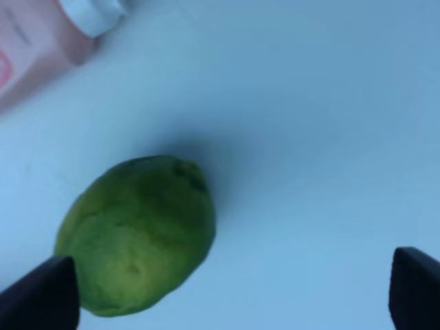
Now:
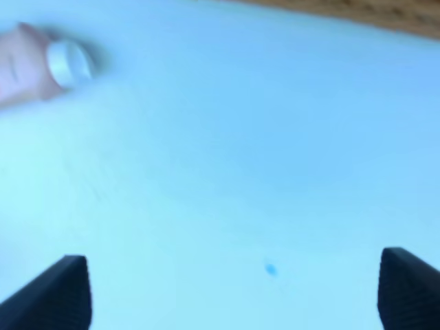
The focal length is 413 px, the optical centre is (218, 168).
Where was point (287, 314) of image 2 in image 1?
out of view
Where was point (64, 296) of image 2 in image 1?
on the gripper
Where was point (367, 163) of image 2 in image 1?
out of view
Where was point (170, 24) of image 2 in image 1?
out of view
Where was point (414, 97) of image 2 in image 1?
out of view
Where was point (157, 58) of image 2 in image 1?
out of view
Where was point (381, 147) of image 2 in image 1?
out of view
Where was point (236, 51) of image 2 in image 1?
out of view
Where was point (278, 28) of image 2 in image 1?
out of view
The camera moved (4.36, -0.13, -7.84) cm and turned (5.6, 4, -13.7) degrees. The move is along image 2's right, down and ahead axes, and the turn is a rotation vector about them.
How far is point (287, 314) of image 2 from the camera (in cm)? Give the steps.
Match in image 1: out of view, so can't triangulate
Depth by eye ≈ 29.7 cm
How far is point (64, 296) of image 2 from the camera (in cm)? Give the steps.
Match in image 1: it moves with the camera, so can't triangulate
Depth by eye ≈ 10.3 cm
